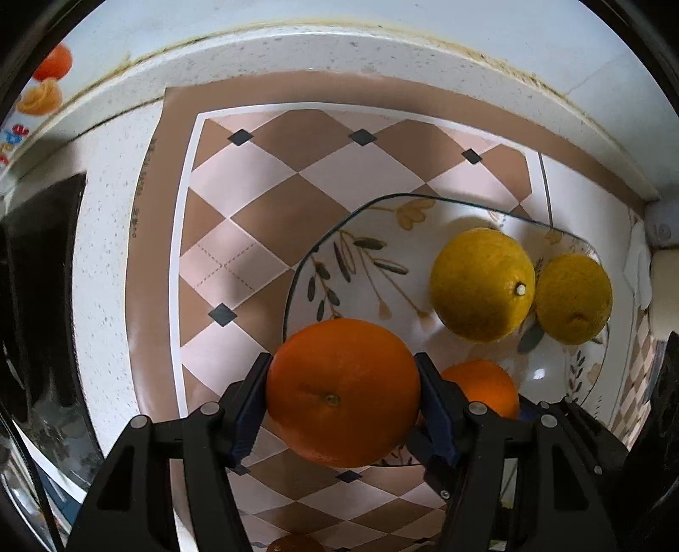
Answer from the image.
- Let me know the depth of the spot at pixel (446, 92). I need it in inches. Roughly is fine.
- 6 in.
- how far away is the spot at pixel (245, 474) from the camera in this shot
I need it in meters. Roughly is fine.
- 0.15 m.
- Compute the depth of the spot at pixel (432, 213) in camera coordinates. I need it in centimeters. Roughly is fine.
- 13 cm.
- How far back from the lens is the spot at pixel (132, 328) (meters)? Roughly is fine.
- 0.14 m.
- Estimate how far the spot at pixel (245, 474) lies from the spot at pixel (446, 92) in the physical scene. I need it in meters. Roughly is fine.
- 0.34 m.
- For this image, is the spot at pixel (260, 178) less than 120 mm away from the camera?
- No.
